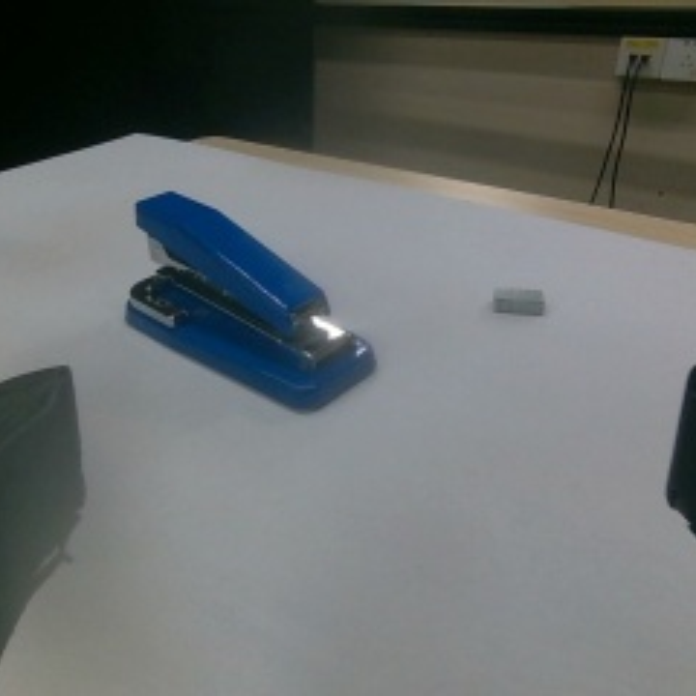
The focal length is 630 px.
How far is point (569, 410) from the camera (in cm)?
25.1
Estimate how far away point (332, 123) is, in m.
1.768
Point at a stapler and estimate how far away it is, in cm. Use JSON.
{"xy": [227, 303], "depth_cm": 28.8}
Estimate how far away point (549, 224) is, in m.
0.413
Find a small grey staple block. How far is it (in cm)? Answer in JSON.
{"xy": [517, 300], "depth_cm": 31.4}
